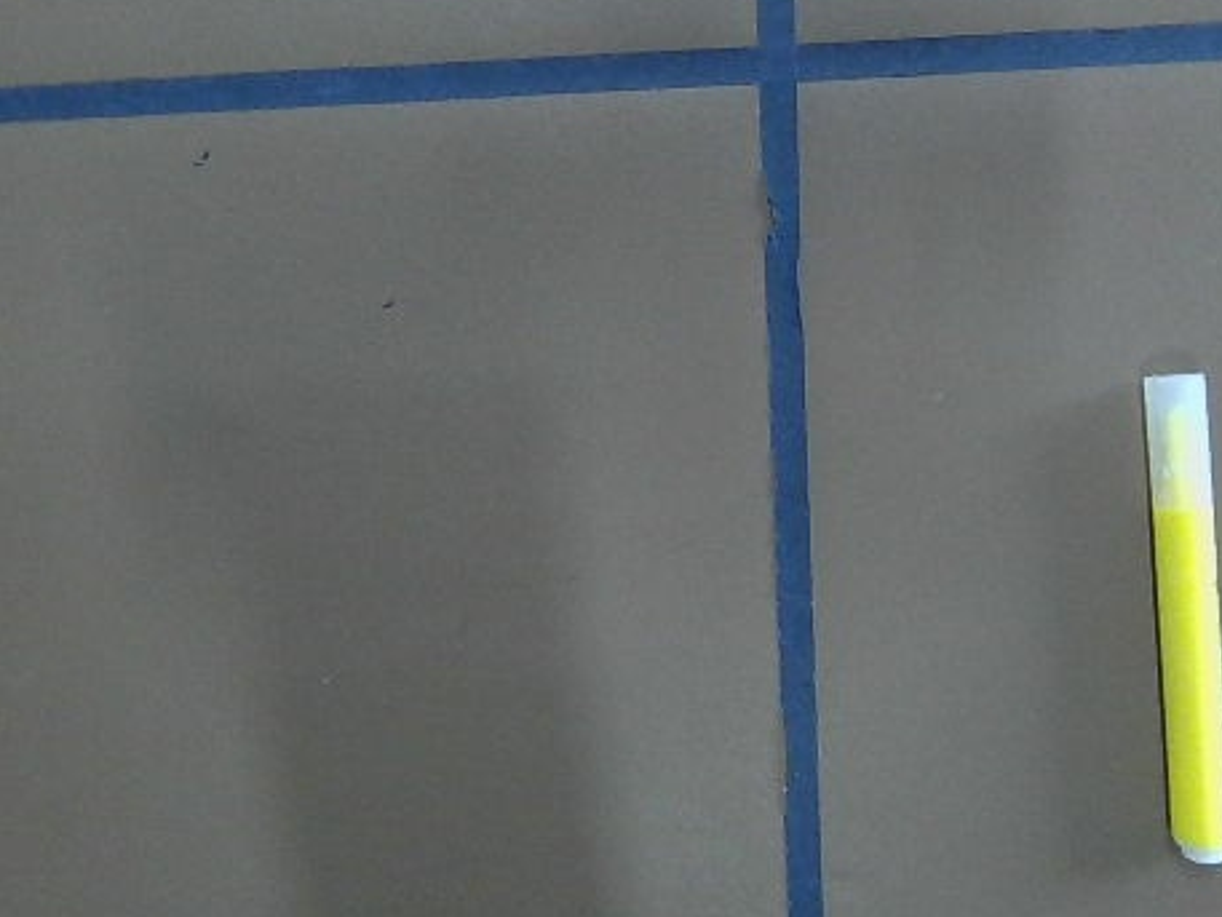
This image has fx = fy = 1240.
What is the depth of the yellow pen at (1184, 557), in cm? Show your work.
Actual size: about 13.3 cm
Endpoints: (1174, 374), (1203, 863)
Apparent size = sqrt((1203 - 1174)^2 + (863 - 374)^2) = 490 px
Depth = focal length * actual size / apparent size = 1240 * 13.3 / 490 = 33.7 cm
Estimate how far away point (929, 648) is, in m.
0.34
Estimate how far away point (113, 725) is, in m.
0.35
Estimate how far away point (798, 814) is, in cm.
34.7
